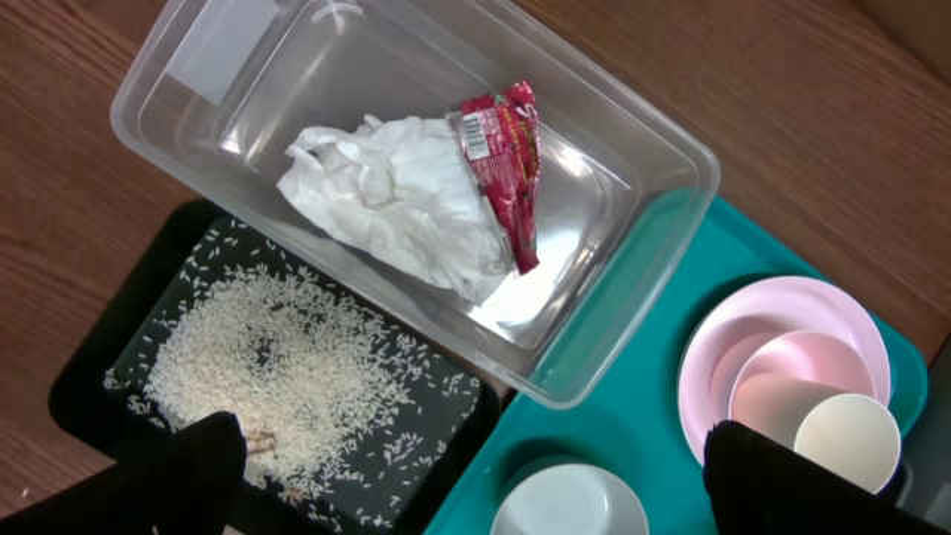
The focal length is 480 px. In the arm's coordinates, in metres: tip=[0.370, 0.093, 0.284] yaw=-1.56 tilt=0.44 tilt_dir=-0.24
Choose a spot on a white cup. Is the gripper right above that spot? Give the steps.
White cup: at (823, 421)
Going straight down, the gripper lands at: (434, 299)
Error right in the picture ≈ 0.255 m
Error up in the picture ≈ -0.071 m
Picture right, in the arm's axes = (cos(yaw), sin(yaw)) = (cos(-1.56), sin(-1.56)) = (0.011, -1.000)
Picture up, in the arm's axes = (-sin(yaw), cos(yaw)) = (1.000, 0.011)
Move = error right × picture right + error up × picture up = 0.255 × (0.011, -1.000) + (-0.071) × (1.000, 0.011) = (-0.068, -0.256) m
Goal = tip + move = (0.370, 0.093) + (-0.068, -0.256) = (0.302, -0.163) m
Length of the move = √((-0.068)² + (-0.256)²) = 0.265 m
Lined up (within 0.02 m)? 0.265 ≥ 0.02, so no
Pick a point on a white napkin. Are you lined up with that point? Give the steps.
White napkin: at (384, 190)
Going straight down, the gripper lands at: (434, 299)
Error right in the picture ≈ -0.037 m
Error up in the picture ≈ 0.079 m
Picture right, in the arm's axes = (cos(yaw), sin(yaw)) = (cos(-1.56), sin(-1.56)) = (0.011, -1.000)
Picture up, in the arm's axes = (-sin(yaw), cos(yaw)) = (1.000, 0.011)
Move = error right × picture right + error up × picture up = -0.037 × (0.011, -1.000) + 0.079 × (1.000, 0.011) = (0.079, 0.038) m
Goal = tip + move = (0.370, 0.093) + (0.079, 0.038) = (0.449, 0.131) m
Length of the move = √(0.079² + 0.038²) = 0.088 m
Lined up (within 0.02 m)? 0.088 ≥ 0.02, so no
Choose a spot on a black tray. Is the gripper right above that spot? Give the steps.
Black tray: at (94, 416)
Going straight down, the gripper lands at: (434, 299)
Error right in the picture ≈ -0.252 m
Error up in the picture ≈ -0.089 m
Picture right, in the arm's axes = (cos(yaw), sin(yaw)) = (cos(-1.56), sin(-1.56)) = (0.011, -1.000)
Picture up, in the arm's axes = (-sin(yaw), cos(yaw)) = (1.000, 0.011)
Move = error right × picture right + error up × picture up = -0.252 × (0.011, -1.000) + (-0.089) × (1.000, 0.011) = (-0.092, 0.251) m
Goal = tip + move = (0.370, 0.093) + (-0.092, 0.251) = (0.278, 0.344) m
Length of the move = √((-0.092)² + 0.251²) = 0.267 m
Lined up (within 0.02 m)? 0.267 ≥ 0.02, so no
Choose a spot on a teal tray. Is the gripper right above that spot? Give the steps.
Teal tray: at (618, 431)
Going straight down, the gripper lands at: (434, 299)
Error right in the picture ≈ 0.155 m
Error up in the picture ≈ -0.111 m
Picture right, in the arm's axes = (cos(yaw), sin(yaw)) = (cos(-1.56), sin(-1.56)) = (0.011, -1.000)
Picture up, in the arm's axes = (-sin(yaw), cos(yaw)) = (1.000, 0.011)
Move = error right × picture right + error up × picture up = 0.155 × (0.011, -1.000) + (-0.111) × (1.000, 0.011) = (-0.109, -0.156) m
Goal = tip + move = (0.370, 0.093) + (-0.109, -0.156) = (0.261, -0.063) m
Length of the move = √((-0.109)² + (-0.156)²) = 0.190 m
Lined up (within 0.02 m)? 0.190 ≥ 0.02, so no
